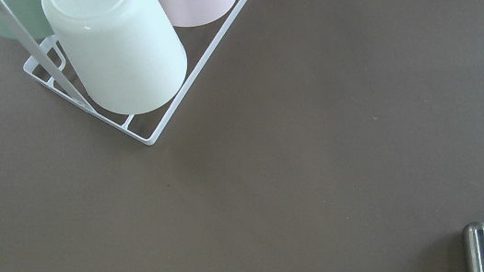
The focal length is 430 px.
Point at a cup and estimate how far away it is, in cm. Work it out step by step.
Position in the image: (119, 41)
Opposite edges: (68, 56), (161, 6)
Apparent span = √((161 - 68)² + (56 - 6)²) = 106 px
Actual span ≈ 6.2 cm
Distance = focal length · actual span / apparent span = 430 · 6.2 / 106 = 25.2 cm
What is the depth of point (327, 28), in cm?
41.5
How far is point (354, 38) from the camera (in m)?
0.41
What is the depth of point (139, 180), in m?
0.38
